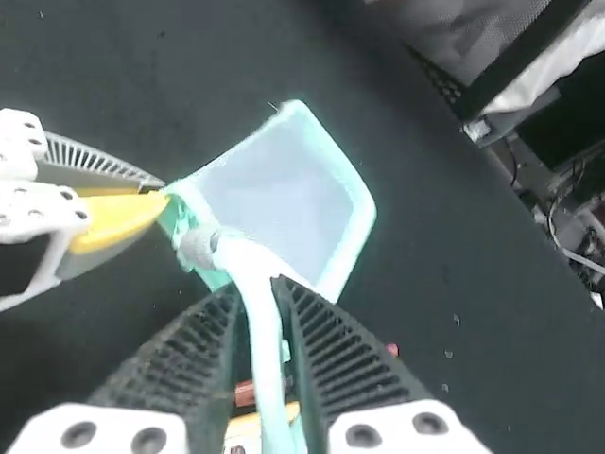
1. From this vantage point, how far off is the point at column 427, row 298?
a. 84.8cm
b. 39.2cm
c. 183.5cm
b
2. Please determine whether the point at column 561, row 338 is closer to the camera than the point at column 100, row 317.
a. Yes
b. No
b
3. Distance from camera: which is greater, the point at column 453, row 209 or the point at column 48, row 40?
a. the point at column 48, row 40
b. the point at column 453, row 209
b
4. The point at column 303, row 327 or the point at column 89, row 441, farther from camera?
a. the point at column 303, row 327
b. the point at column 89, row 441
a
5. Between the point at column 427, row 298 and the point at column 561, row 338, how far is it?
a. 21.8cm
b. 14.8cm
b
